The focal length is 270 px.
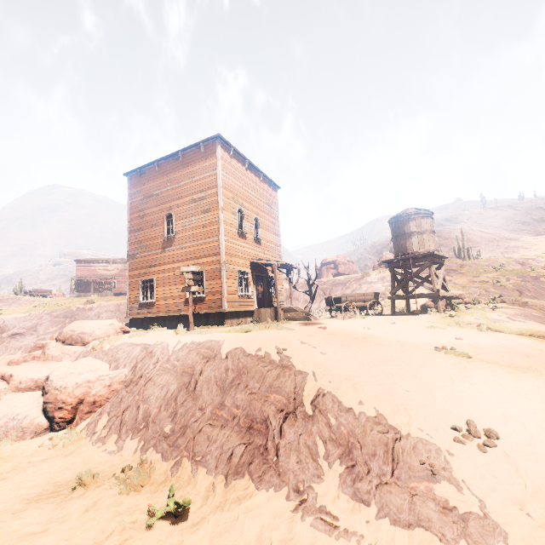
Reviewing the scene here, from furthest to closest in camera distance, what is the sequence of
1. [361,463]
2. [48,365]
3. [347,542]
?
1. [48,365]
2. [361,463]
3. [347,542]

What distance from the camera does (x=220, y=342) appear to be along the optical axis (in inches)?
332

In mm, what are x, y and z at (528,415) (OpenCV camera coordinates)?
(4868, 2713, 5184)

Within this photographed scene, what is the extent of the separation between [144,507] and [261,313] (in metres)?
12.6

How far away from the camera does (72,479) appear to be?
5609mm

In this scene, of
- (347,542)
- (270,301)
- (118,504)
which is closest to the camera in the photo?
(347,542)

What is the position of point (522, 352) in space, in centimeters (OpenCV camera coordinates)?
(853, 275, 930)

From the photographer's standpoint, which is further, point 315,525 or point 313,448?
point 313,448

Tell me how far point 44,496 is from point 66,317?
35.4m

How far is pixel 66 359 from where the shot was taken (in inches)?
451

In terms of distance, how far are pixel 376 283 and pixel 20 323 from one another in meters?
41.9

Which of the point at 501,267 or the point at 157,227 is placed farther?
the point at 501,267

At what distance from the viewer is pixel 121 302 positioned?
1483 inches

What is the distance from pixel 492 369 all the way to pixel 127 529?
9196 mm

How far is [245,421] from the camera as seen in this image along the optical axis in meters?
5.79

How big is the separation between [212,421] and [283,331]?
4.52 m

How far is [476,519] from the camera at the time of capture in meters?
3.29

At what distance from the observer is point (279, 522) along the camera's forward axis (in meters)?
3.95

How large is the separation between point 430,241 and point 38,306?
46548mm

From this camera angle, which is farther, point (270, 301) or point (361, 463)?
point (270, 301)

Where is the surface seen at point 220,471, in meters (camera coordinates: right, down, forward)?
(-0.98, 3.71, 5.09)

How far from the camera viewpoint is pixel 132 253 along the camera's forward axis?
61.1 ft

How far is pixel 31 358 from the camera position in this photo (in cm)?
1152
